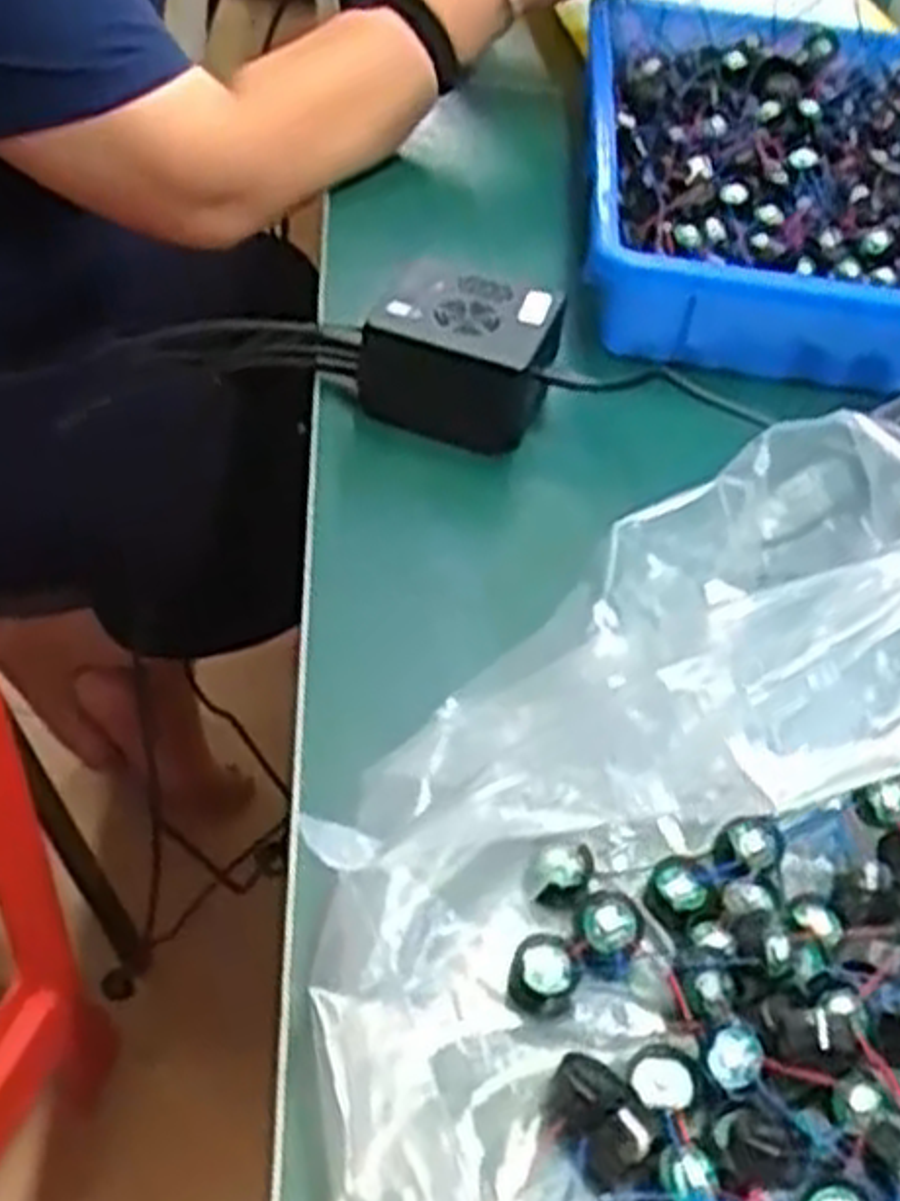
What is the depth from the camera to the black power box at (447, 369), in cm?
68.7
